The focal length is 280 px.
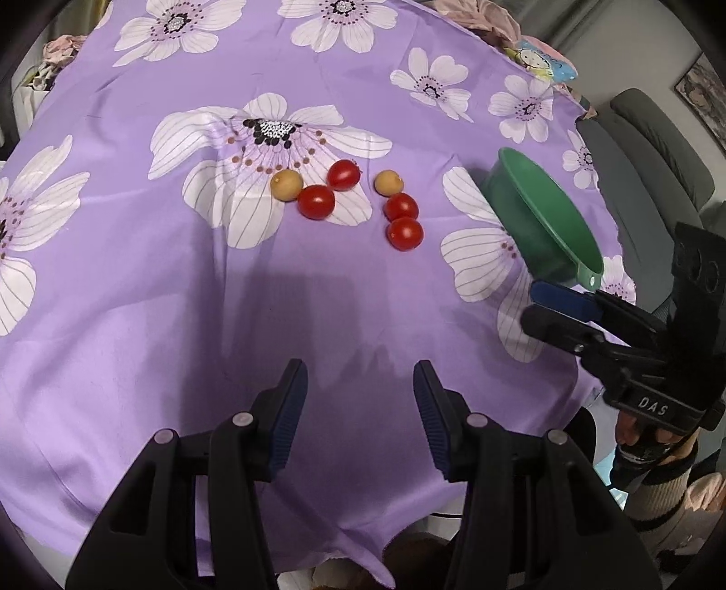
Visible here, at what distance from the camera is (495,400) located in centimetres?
18.5

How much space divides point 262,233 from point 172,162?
9.8 cm

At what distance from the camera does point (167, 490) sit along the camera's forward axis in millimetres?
42

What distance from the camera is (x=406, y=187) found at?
10.52 inches

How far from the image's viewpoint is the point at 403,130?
33.3 cm

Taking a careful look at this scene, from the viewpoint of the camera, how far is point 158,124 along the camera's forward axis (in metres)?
0.157

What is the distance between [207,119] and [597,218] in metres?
0.870

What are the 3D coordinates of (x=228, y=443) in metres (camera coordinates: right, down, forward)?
(-0.038, 0.041, 0.063)

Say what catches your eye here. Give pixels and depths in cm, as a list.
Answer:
- green bowl (545, 227): 21.8 cm
- counter (136, 318): 10.1 cm

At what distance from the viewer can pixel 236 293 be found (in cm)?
15.2

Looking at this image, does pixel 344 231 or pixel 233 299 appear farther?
pixel 344 231

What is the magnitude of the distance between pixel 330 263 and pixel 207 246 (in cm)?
8.6

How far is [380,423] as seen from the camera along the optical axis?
0.497ft

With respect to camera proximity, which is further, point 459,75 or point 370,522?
point 459,75

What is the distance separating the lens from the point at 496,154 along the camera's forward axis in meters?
0.474

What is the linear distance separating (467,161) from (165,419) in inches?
17.75

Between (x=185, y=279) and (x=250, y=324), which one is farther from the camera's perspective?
(x=250, y=324)

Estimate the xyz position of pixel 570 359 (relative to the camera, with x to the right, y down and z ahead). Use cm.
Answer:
(19.3, 5.9, 20.4)
